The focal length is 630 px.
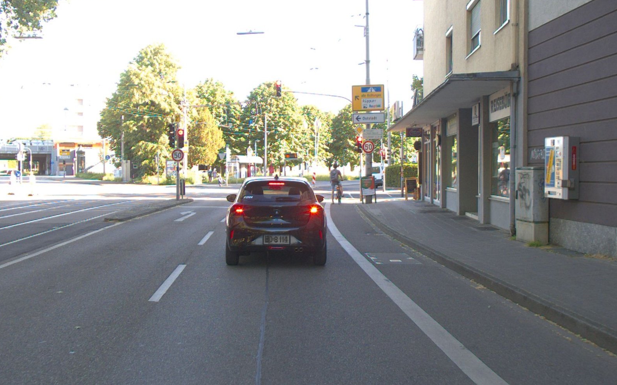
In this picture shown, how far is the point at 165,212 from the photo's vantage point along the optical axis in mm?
23462

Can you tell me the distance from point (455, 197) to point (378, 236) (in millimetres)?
6439

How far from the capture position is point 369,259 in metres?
11.7

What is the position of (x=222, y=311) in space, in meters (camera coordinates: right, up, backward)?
(-0.97, -1.28, -7.14)

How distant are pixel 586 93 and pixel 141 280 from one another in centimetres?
769

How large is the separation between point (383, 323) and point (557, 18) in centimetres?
747

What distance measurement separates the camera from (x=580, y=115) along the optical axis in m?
10.7

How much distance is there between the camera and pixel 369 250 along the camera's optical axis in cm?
1291

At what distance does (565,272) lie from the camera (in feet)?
28.8

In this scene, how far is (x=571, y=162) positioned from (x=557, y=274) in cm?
272

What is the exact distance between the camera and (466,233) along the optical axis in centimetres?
1416

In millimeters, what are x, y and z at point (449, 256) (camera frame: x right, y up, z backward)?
(2487, -1069, -11142)

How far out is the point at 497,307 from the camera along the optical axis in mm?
7464

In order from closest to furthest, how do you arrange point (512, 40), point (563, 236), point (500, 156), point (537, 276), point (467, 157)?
point (537, 276), point (563, 236), point (512, 40), point (500, 156), point (467, 157)

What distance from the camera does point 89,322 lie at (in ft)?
21.1

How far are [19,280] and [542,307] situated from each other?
692 centimetres

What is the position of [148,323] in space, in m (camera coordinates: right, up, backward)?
(-1.65, -1.28, -6.50)

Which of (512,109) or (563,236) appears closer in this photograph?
(563,236)

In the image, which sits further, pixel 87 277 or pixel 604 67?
pixel 604 67

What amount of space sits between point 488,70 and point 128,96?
59396mm

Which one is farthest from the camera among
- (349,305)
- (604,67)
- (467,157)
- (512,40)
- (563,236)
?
(467,157)

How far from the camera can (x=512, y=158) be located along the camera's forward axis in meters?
13.0

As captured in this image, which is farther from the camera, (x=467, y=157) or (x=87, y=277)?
(x=467, y=157)
